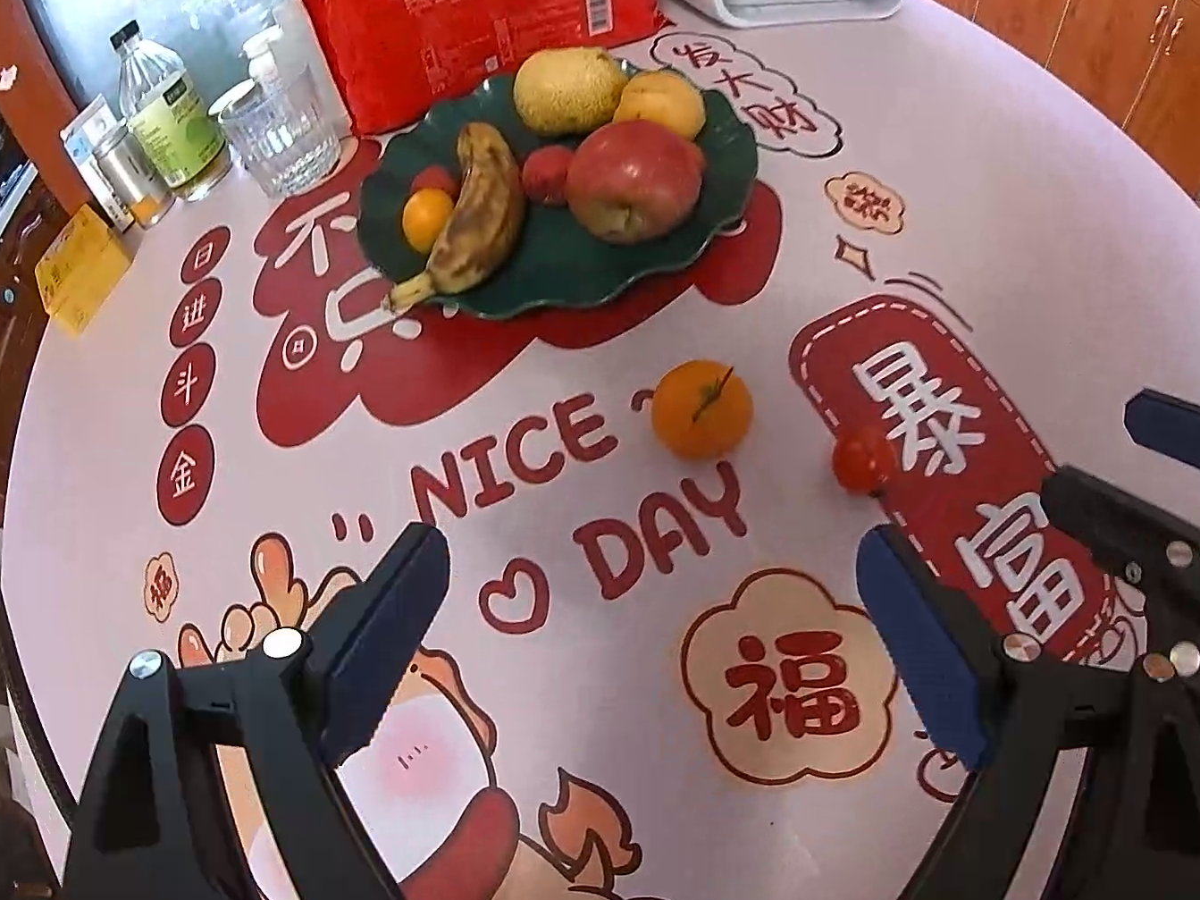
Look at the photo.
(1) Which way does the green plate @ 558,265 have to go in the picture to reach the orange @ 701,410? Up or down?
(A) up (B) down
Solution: (B) down
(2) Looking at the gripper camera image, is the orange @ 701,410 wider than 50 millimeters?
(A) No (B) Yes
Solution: (A) No
